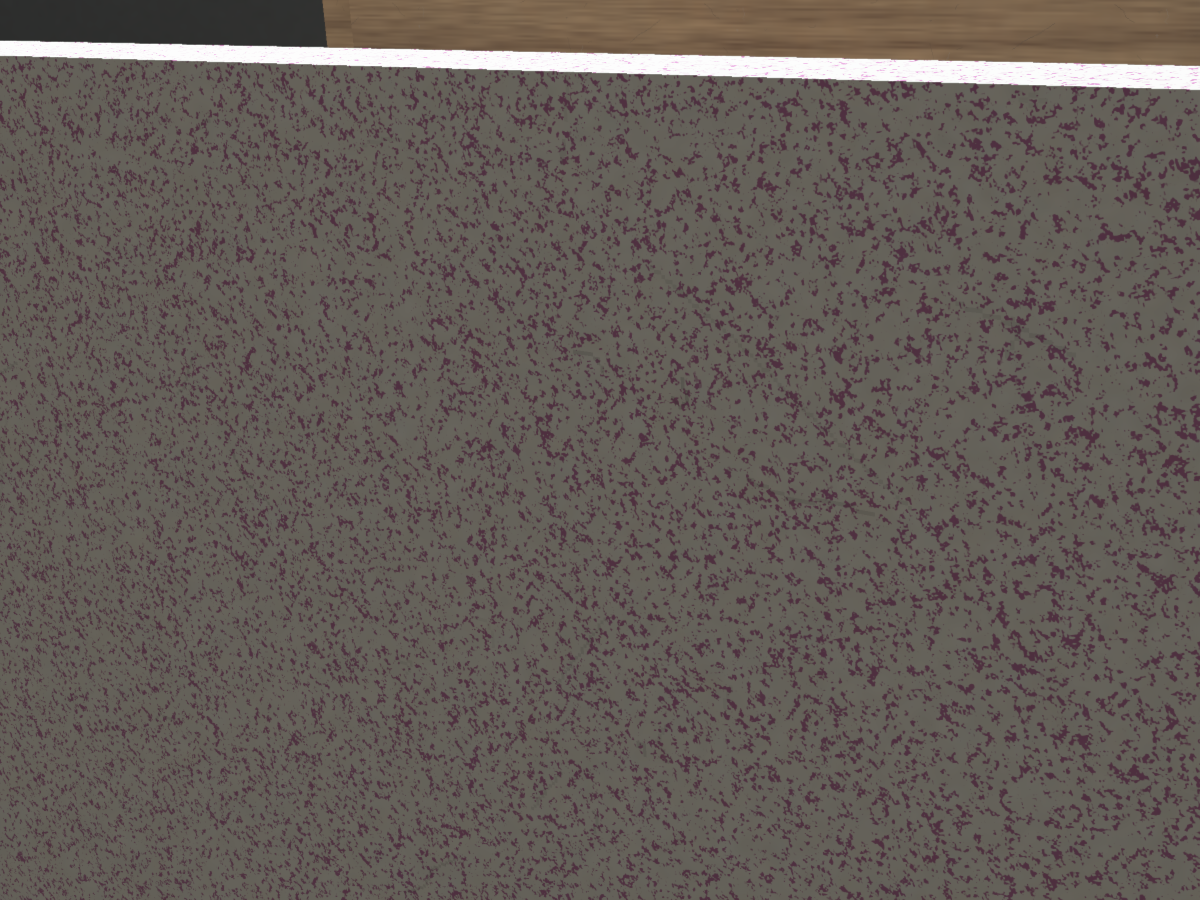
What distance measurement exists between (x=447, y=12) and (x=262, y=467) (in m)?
0.395

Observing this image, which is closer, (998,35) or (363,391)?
(363,391)

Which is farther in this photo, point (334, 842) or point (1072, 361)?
point (334, 842)

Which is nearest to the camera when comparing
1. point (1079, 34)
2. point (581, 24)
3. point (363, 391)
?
point (363, 391)

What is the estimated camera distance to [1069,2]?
543 mm

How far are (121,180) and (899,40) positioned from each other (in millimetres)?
321

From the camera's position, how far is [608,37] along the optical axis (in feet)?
2.126

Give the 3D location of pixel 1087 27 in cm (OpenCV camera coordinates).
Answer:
(14.9, -12.9, 54.2)

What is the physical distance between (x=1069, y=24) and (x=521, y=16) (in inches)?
8.49

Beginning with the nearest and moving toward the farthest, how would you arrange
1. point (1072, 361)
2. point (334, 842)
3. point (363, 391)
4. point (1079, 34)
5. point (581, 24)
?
point (1072, 361) → point (363, 391) → point (334, 842) → point (1079, 34) → point (581, 24)

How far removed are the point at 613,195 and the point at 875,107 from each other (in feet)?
0.152

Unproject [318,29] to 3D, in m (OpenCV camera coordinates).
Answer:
(-0.648, -0.968, 4.084)

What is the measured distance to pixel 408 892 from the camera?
347 millimetres

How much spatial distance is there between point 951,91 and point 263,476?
159 millimetres

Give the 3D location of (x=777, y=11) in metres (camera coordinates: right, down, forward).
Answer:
(0.060, -0.149, 0.604)

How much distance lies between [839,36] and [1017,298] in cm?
37.9

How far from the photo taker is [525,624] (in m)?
0.306

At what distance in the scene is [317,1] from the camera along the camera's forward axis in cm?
406.0

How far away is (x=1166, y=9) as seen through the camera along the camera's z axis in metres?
0.527

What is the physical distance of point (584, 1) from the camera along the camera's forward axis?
650 mm

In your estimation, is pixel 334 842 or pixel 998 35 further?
pixel 998 35

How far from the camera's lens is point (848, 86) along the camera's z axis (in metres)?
0.239

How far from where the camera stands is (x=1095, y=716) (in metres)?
0.246
